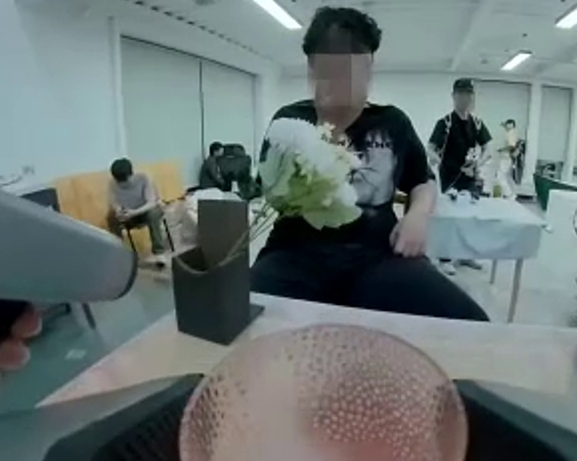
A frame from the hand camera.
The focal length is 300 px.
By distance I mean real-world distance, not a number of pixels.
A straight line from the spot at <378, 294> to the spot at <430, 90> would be 4.6 m long.
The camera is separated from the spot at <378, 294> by 0.7 m.
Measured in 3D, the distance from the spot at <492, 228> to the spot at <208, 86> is 4.0 m.
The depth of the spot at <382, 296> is 0.6 m.
